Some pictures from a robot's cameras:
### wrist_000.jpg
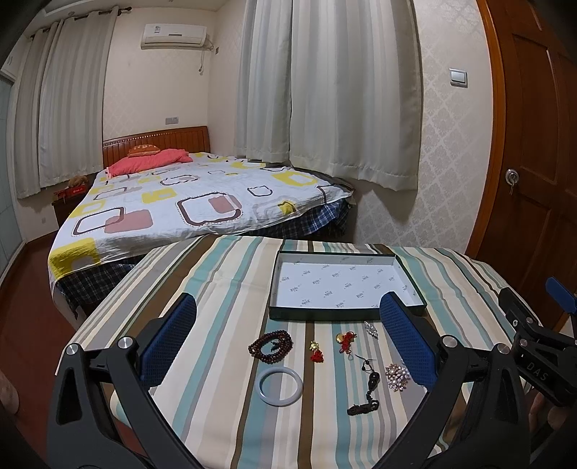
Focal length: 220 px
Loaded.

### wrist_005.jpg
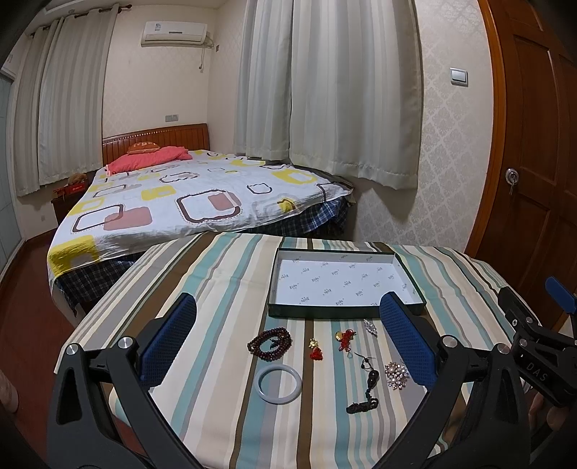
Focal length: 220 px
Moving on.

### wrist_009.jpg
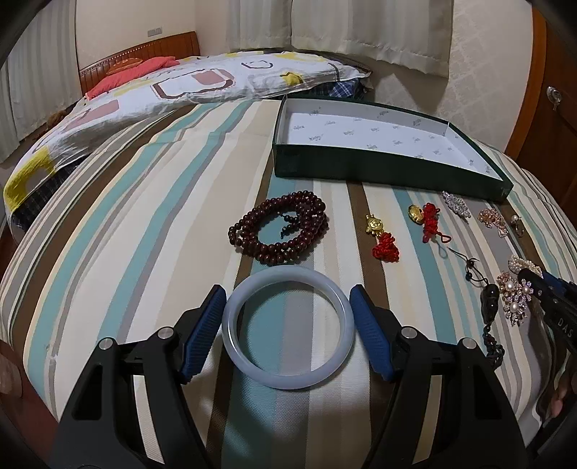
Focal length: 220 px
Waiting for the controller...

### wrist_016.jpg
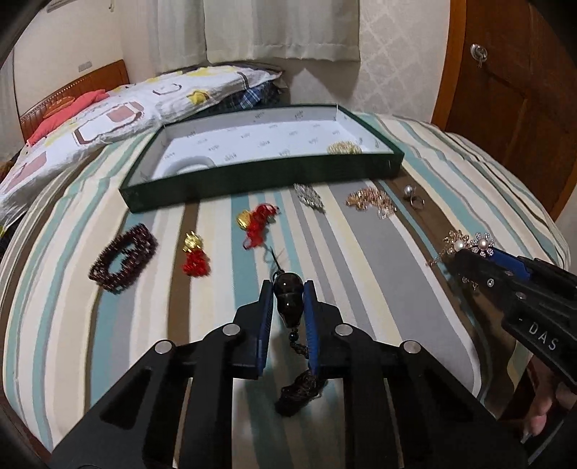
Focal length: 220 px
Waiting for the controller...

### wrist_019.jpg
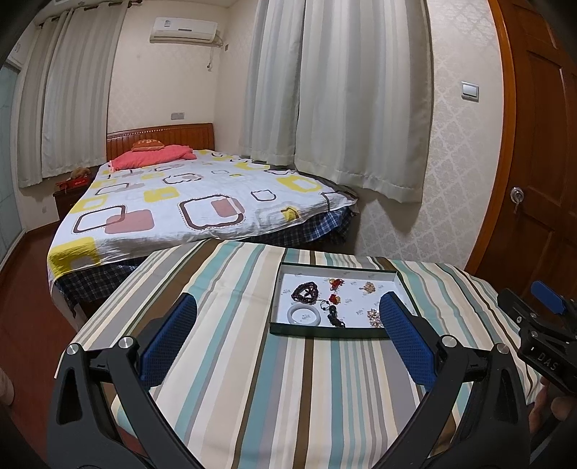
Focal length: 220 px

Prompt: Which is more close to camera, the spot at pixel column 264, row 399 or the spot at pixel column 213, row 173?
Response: The spot at pixel column 264, row 399

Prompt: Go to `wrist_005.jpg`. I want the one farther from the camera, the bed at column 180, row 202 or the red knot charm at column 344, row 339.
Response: The bed

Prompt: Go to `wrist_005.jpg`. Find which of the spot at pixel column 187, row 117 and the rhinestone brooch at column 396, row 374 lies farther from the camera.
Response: The spot at pixel column 187, row 117

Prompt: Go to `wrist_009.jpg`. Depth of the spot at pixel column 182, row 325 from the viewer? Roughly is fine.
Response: 8 centimeters

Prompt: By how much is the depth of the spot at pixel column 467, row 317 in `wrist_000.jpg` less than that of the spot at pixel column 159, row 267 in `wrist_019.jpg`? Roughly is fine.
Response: 18 centimeters

